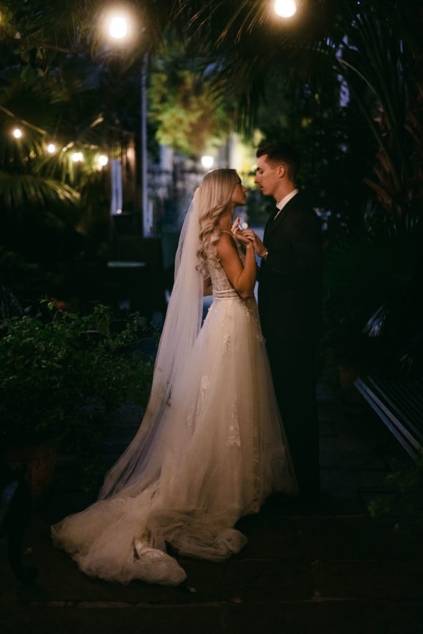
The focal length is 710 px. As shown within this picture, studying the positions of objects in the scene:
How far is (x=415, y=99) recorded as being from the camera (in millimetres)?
5691

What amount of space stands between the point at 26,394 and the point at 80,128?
8289 mm

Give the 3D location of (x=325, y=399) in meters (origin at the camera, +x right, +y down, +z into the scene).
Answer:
(1.06, 0.76, 6.62)

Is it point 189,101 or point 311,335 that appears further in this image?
point 189,101

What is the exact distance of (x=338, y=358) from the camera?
20.3 ft

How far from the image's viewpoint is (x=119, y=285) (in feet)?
30.3

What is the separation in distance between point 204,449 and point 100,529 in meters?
0.71

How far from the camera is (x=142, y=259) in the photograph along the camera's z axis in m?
10.3

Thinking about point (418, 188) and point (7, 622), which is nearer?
point (7, 622)

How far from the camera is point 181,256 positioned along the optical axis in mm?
4219

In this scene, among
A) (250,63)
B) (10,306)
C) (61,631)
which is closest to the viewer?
(61,631)

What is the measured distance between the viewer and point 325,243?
8.24 meters

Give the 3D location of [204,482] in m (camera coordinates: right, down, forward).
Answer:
(-0.04, 0.93, 3.99)

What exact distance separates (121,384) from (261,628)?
5.53 ft

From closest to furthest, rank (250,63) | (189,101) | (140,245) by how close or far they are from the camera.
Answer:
1. (250,63)
2. (140,245)
3. (189,101)

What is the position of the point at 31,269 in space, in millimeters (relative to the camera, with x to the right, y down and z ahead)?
(-2088, -549, 8258)

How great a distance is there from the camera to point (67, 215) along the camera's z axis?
37.1ft

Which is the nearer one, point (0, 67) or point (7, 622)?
point (7, 622)

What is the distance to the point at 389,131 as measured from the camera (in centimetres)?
646

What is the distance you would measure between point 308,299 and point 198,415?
3.05 feet

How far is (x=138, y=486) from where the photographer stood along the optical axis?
4020 mm

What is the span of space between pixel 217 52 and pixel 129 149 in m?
8.32

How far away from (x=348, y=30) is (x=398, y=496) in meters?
4.03
